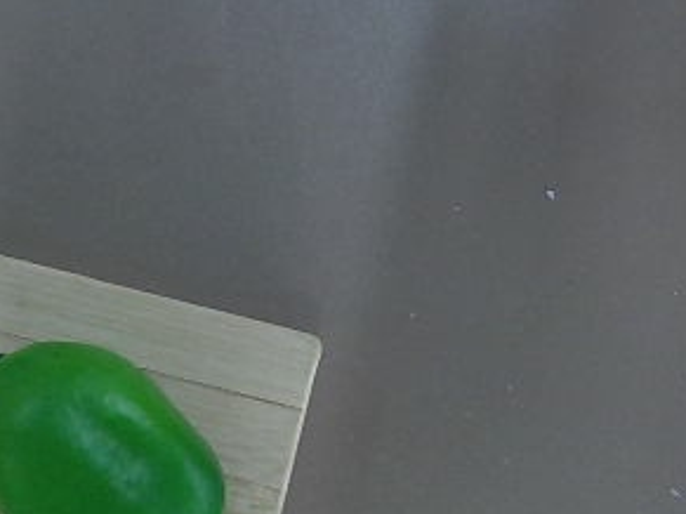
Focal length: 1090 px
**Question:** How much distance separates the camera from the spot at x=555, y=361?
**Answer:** Around 31.6 centimetres.

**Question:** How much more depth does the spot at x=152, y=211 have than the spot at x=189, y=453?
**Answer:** Around 5.7 centimetres.

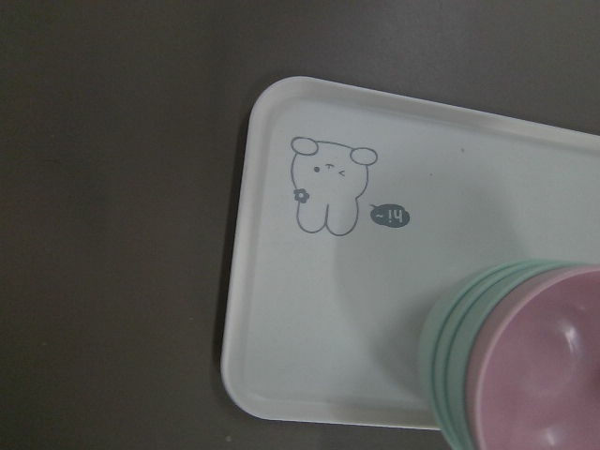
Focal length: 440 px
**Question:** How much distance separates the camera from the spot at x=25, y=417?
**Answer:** Around 26.3 centimetres.

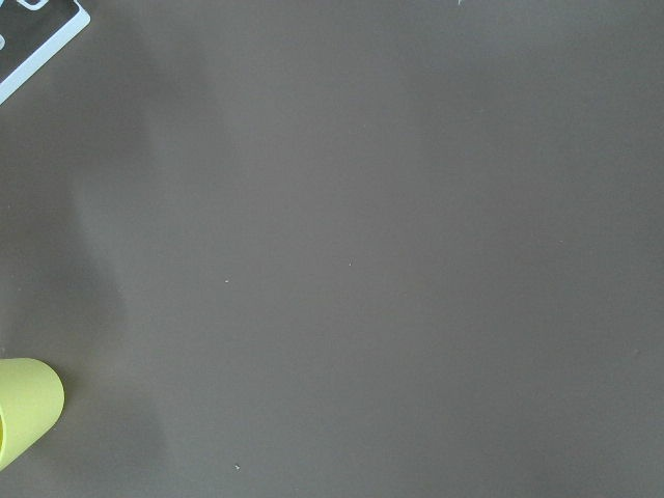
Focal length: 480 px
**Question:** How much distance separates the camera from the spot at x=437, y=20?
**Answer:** Around 36.0 centimetres.

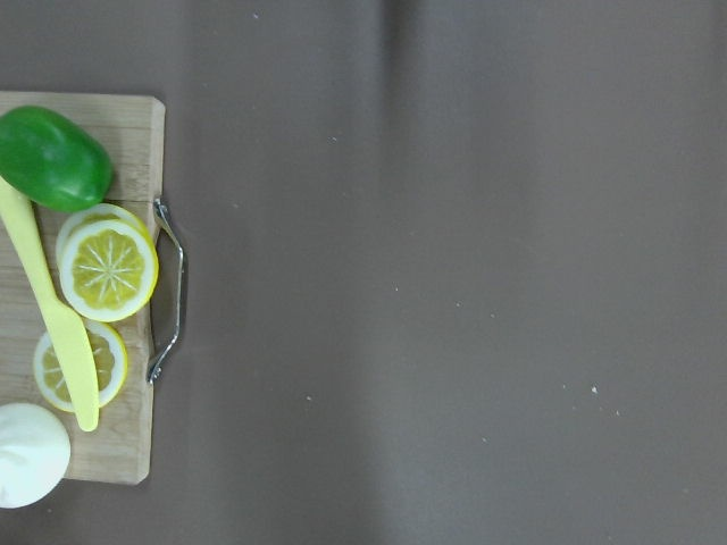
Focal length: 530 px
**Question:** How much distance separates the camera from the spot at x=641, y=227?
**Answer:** Around 31.9 centimetres.

